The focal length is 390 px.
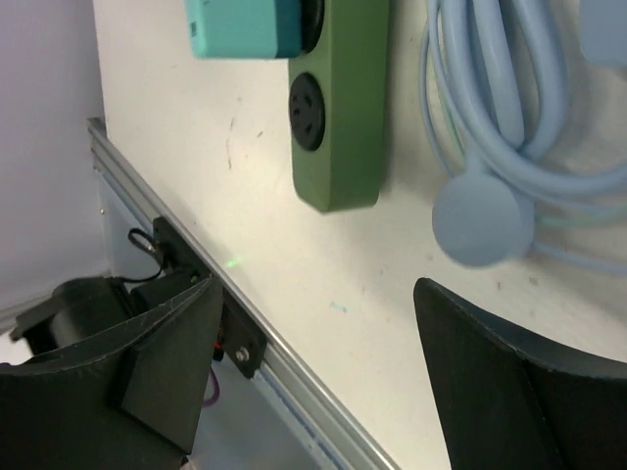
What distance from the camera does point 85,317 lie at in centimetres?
30.2

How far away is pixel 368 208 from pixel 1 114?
0.469 m

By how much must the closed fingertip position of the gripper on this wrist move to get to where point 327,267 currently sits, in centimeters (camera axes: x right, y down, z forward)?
(0.6, 0.0, 11.5)

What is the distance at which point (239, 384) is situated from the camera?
0.426m

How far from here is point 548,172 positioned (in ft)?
0.414

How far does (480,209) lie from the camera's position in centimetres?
14.2

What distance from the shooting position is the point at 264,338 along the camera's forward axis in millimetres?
351

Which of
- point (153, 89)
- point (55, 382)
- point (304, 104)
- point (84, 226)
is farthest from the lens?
point (84, 226)

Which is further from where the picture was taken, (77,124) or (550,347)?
(77,124)

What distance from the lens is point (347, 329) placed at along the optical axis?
0.888ft

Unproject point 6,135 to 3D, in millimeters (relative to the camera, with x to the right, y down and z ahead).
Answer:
(-376, -126, 454)

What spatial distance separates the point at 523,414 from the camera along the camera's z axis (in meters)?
0.069

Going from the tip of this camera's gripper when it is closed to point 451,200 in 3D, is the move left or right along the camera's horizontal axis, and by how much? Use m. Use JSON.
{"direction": "right", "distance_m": 0.052}

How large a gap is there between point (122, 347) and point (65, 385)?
0.022 m

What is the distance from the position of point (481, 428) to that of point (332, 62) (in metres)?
0.144

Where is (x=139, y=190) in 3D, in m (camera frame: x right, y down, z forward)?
(-0.220, -0.061, 0.464)

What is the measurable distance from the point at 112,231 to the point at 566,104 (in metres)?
0.622

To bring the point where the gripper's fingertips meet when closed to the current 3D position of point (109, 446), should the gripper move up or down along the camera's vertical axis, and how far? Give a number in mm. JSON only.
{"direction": "down", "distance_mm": 21}

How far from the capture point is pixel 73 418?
61mm

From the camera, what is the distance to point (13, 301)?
0.584m

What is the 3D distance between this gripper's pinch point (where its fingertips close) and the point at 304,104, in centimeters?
8.9

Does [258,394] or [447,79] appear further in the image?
[258,394]

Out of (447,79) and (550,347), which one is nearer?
(550,347)

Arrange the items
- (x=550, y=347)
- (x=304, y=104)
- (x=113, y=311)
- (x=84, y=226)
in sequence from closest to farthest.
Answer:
(x=550, y=347) < (x=304, y=104) < (x=113, y=311) < (x=84, y=226)

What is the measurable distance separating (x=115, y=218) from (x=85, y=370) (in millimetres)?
564

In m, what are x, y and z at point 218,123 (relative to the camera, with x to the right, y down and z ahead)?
(-0.081, -0.092, 0.303)

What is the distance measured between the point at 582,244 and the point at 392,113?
102mm
